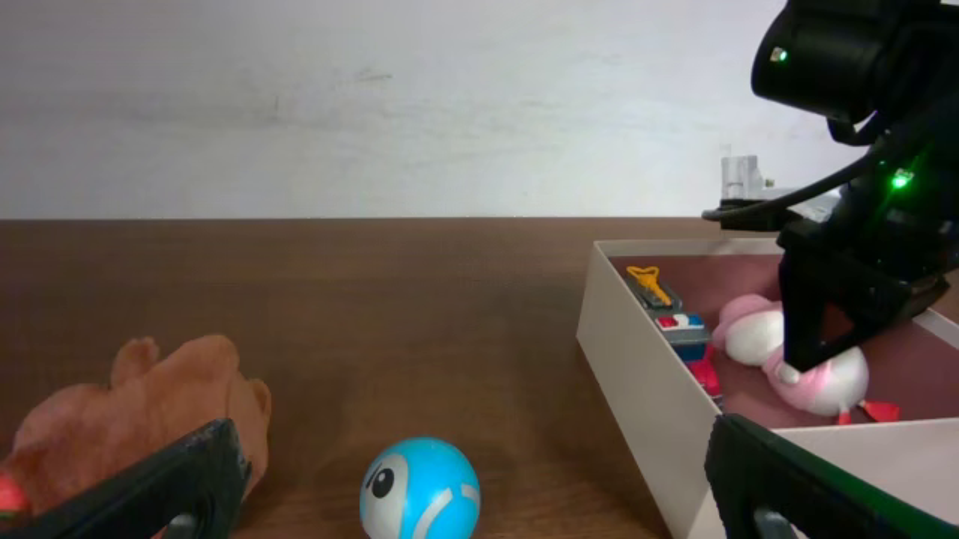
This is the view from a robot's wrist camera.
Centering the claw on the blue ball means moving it 1.0 inches left and 4.4 inches down.
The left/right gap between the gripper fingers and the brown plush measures 6.9 inches left.
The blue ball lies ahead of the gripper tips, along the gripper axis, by 3.3 inches.
